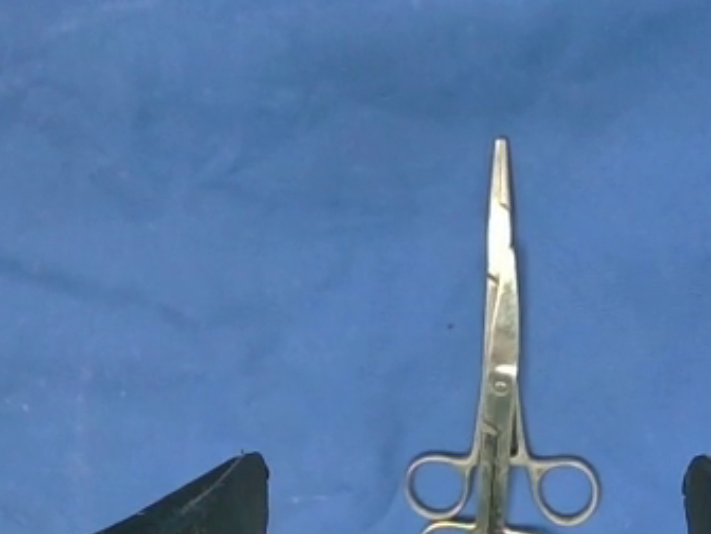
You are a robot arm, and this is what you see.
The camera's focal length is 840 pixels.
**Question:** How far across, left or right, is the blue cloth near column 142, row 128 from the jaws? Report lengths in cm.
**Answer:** It comes to 10.1 cm to the left.

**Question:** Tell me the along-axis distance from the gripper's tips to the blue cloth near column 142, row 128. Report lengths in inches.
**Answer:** The blue cloth near column 142, row 128 is 5.3 in ahead.

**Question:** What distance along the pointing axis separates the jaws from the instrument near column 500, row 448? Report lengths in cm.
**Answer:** About 8.8 cm.

